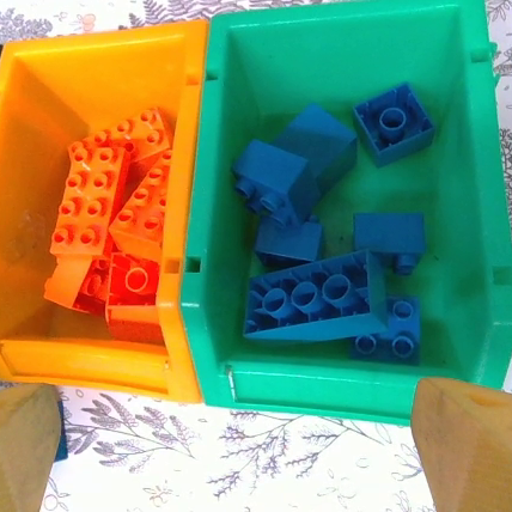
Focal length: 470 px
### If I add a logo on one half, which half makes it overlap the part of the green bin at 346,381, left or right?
right

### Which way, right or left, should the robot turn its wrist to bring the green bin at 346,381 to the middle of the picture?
right

